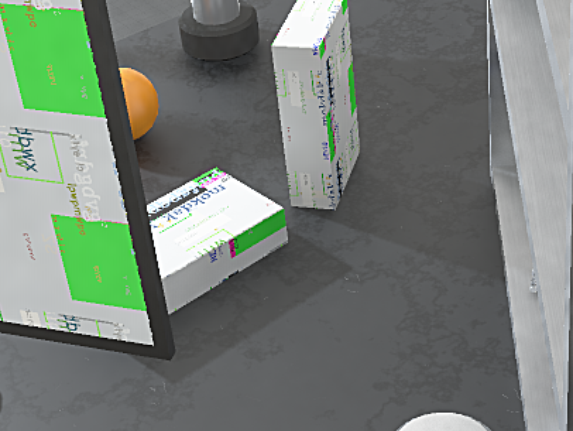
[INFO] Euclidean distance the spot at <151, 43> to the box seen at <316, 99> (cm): 38.3
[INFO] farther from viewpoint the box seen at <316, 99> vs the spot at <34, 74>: box seen at <316, 99>
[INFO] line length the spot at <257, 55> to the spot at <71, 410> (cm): 51.3
